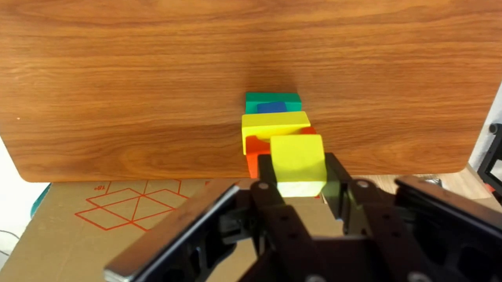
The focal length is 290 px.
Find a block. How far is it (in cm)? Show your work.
Location: (297, 150)
Edges: (297, 134), (300, 196)
Size in the image = √((300 - 297)² + (196 - 134)²) = 62 px
Actual size ≈ 3.6 cm
Distance = focal length · actual size / size in the image = 290 · 3.6 / 62 = 16.8 cm
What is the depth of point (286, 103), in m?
0.305
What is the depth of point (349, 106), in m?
0.339
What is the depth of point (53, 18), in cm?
29.2
